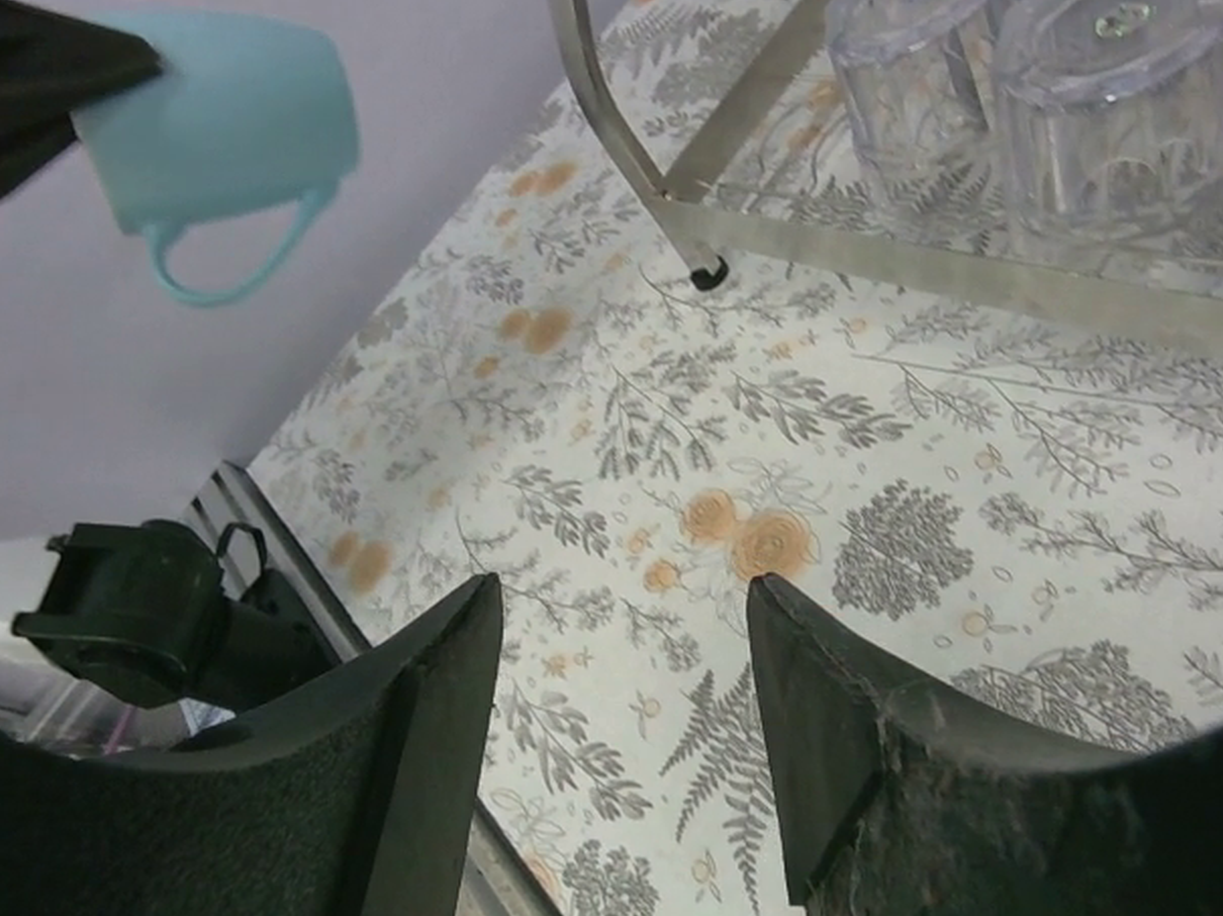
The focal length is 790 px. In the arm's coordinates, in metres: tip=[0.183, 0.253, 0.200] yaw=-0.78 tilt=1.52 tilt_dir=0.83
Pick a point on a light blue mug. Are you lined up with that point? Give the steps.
Light blue mug: at (247, 128)
Where the gripper would land if lowered vertically: (923, 812)
Gap right in the image ≈ -0.149 m
Gap up in the image ≈ 0.230 m
Image right, in the arm's axes = (cos(yaw), sin(yaw)) = (cos(-0.78), sin(-0.78)) = (0.711, -0.703)
Image up, in the arm's axes = (-sin(yaw), cos(yaw)) = (0.703, 0.711)
Move = gap right * image right + gap up * image up = -0.149 * (0.711, -0.703) + 0.230 * (0.703, 0.711) = (0.056, 0.268) m
New position = tip + move = (0.183, 0.253) + (0.056, 0.268) = (0.239, 0.521) m
Distance to move = sqrt(0.056^2 + 0.268^2) = 0.274 m
Lined up (within 0.02 m)? 0.274 >= 0.02, so no
